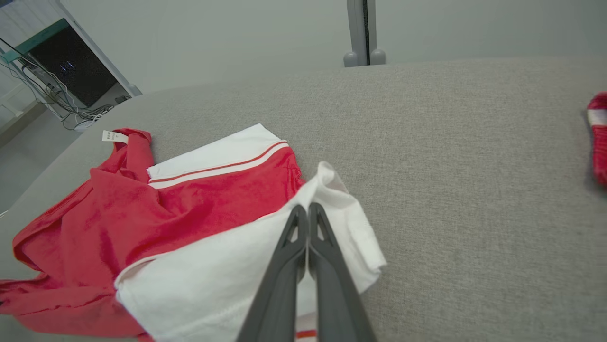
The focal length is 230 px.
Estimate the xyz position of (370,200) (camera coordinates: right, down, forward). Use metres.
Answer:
(0.056, 0.025, 0.194)

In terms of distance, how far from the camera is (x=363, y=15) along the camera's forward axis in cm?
56.0

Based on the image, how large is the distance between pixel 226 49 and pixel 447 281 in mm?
816

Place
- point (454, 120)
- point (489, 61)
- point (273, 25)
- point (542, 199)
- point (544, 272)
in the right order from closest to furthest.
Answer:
point (544, 272), point (542, 199), point (454, 120), point (489, 61), point (273, 25)

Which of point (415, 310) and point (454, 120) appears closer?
point (415, 310)

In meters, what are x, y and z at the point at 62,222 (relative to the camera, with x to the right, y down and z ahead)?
(-0.262, 0.057, 0.241)

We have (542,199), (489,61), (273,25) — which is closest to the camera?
(542,199)

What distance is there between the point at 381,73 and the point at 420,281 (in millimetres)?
275

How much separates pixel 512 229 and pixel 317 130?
0.626ft

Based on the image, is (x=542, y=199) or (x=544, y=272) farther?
(x=542, y=199)

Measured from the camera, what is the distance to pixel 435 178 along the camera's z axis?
192 millimetres

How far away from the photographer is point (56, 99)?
1370 millimetres

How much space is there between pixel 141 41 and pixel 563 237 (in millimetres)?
1093

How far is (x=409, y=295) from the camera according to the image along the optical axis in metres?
0.147

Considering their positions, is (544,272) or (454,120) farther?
(454,120)

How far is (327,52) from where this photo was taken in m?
0.646

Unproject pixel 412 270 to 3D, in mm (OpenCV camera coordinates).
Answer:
(74, 68, 155)

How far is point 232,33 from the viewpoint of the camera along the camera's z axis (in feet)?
2.242

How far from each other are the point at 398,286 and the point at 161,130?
38.9 cm

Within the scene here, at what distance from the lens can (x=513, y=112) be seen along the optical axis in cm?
21.7

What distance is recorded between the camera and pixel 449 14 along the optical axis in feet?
1.614

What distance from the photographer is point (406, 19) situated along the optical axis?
52.8 cm

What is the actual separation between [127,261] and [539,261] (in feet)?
0.981
